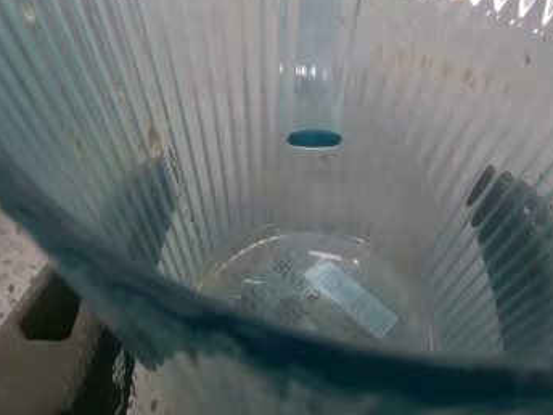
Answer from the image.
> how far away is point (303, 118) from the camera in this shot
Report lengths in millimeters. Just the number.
136
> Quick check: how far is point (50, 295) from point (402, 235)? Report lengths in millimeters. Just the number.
94
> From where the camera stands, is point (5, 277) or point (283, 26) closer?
point (283, 26)
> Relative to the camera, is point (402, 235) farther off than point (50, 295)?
yes
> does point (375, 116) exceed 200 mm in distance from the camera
no
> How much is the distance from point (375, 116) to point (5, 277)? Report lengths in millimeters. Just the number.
116
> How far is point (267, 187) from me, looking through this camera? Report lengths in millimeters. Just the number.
145
